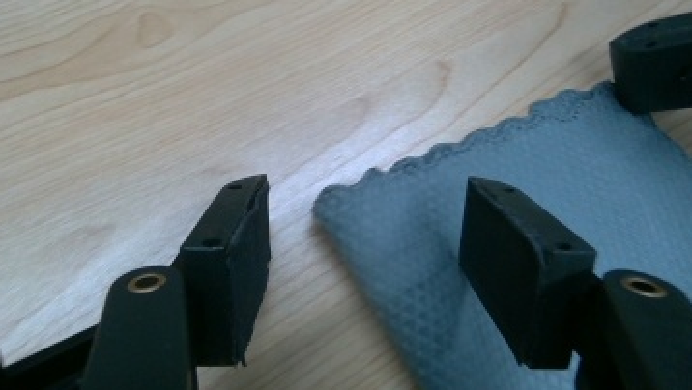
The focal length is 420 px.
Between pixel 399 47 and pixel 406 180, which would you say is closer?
pixel 406 180

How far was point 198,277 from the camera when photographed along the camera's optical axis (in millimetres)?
68

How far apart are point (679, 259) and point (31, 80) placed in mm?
184

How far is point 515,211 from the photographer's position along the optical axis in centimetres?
7.9

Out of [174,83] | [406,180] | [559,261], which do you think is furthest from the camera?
[174,83]

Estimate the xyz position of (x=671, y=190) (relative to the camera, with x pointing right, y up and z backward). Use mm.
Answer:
(97, 2, -130)

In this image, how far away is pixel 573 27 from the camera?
0.163 metres

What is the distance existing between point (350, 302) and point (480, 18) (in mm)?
117

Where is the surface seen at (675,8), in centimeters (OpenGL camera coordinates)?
(13.6, 7.7, -17.7)

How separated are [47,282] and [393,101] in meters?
0.108

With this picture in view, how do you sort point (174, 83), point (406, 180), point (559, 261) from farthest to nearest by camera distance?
point (174, 83) → point (406, 180) → point (559, 261)

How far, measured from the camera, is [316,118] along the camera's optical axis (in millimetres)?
128

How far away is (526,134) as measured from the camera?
0.403ft

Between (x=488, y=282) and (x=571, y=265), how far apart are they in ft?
0.064

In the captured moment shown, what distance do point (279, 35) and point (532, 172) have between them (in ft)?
0.297

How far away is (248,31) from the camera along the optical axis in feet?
0.455

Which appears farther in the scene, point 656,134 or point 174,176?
point 656,134

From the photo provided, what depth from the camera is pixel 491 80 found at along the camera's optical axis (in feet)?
0.478

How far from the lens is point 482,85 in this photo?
0.473 ft

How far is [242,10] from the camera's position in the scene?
0.466 ft

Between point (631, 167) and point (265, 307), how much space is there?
11.2cm

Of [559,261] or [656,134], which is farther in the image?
[656,134]

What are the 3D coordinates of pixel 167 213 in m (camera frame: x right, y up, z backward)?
(-0.047, -0.005, -0.109)
